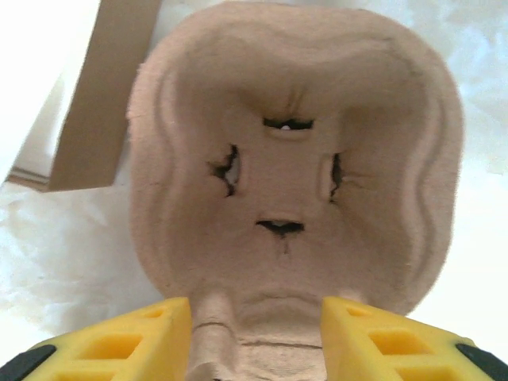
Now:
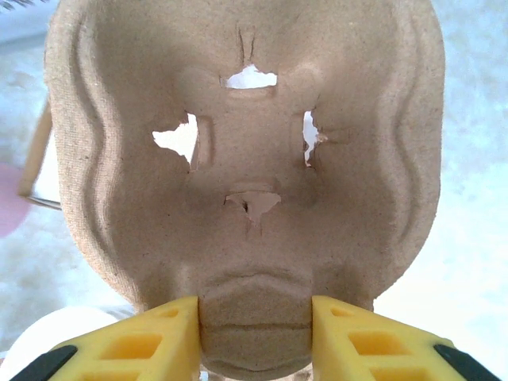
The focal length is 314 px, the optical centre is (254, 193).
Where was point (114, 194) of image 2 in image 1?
moved
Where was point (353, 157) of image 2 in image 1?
moved
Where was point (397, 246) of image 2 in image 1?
moved
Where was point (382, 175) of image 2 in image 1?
moved
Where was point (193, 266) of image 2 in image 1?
moved
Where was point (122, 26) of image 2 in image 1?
moved
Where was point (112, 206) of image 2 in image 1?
moved
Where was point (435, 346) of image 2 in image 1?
on the gripper
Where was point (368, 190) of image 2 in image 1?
moved
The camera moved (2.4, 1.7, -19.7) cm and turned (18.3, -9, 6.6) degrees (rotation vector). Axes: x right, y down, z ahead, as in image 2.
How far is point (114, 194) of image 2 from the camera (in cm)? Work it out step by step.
In image 1: it moved, so can't triangulate
Depth by eye ≈ 8.7 cm
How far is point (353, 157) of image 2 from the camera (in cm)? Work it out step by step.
In image 1: it moved, so can't triangulate
Depth by eye ≈ 9.7 cm
